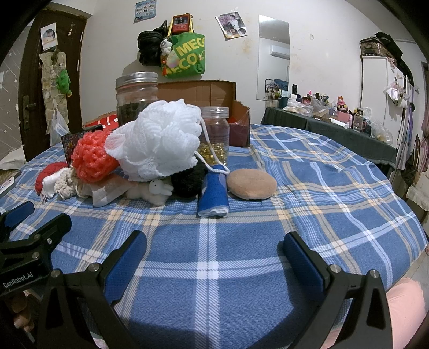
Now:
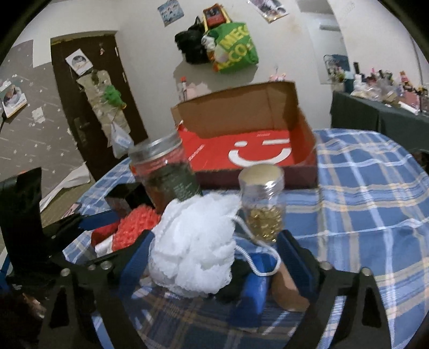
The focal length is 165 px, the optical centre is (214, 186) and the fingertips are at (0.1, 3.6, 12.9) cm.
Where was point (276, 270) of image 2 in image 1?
[228, 173]
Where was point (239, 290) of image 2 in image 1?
[201, 183]
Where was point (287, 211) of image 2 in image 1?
[228, 154]
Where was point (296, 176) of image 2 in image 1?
[233, 134]
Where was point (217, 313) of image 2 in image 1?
[182, 210]
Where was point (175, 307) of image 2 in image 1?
[134, 214]
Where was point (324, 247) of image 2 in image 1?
[263, 168]
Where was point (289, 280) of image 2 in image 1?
[243, 178]
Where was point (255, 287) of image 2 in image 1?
[215, 178]
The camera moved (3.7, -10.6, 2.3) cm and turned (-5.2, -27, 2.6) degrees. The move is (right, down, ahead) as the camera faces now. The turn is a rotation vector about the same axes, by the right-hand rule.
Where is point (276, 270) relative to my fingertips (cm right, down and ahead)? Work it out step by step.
Same point in image 1: (228, 173)
Lens distortion: too large to triangulate
Depth by eye ≈ 12.6 cm
Right of the camera ≈ 5.5 cm
Down from the camera ≈ 7.5 cm
From the fingertips = (right, down, depth) − fingertips = (5.5, 7.5, 12.6) − (0.1, 3.6, 12.9) = (5.4, 3.9, -0.3) cm
Would closing now pinch that exact spot? no
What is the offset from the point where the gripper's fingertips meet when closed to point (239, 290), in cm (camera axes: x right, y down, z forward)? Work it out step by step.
Same point in image 1: (201, 183)
Lens distortion: too large to triangulate
Depth by eye ≈ 11.5 cm
Right of the camera ≈ 2.0 cm
Down from the camera ≈ 8.6 cm
From the fingertips = (right, down, depth) − fingertips = (2.0, 8.6, 11.5) − (0.1, 3.6, 12.9) = (1.9, 5.0, -1.4) cm
Would closing now pinch that exact spot? no
